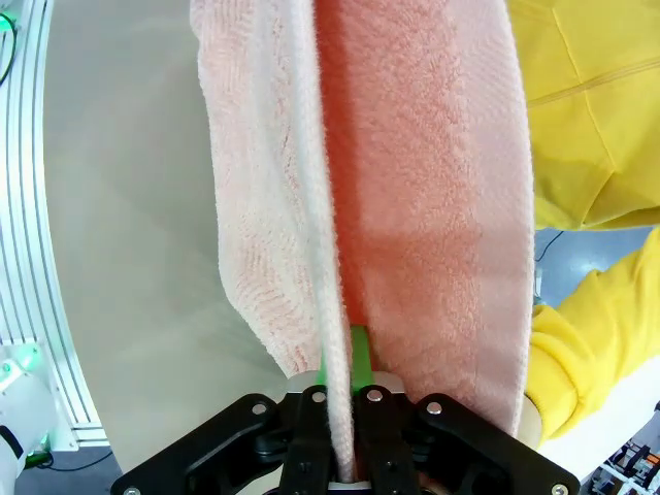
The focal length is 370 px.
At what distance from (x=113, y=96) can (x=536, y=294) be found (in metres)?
2.013

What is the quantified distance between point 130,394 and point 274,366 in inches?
8.71

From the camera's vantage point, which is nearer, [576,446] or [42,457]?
[42,457]

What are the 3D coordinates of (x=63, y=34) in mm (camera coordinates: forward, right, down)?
(354, -372, -306)

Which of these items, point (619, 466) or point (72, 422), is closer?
point (72, 422)

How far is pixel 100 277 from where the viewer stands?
429 millimetres

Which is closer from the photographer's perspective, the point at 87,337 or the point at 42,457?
the point at 87,337

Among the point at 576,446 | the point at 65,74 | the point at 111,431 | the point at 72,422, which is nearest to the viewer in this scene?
the point at 65,74

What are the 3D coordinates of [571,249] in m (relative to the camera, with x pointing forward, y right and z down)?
(1.870, 1.405, -0.035)

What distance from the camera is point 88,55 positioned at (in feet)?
1.227

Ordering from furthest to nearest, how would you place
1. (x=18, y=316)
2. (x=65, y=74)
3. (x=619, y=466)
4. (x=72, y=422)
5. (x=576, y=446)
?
(x=619, y=466)
(x=576, y=446)
(x=72, y=422)
(x=18, y=316)
(x=65, y=74)

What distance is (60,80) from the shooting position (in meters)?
0.368

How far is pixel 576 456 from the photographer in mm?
876

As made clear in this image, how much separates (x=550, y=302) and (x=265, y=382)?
190.9cm

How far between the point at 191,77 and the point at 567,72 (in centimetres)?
46.9

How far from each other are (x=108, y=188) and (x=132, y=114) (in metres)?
0.099

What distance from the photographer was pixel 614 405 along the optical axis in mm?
890

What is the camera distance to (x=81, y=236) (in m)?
0.413

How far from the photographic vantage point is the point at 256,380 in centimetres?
51.4

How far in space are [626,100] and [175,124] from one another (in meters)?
0.536

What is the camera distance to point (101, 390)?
1.466 ft

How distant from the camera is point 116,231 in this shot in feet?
1.403

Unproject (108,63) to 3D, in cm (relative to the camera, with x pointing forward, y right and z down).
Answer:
(38.6, -29.5, -25.4)
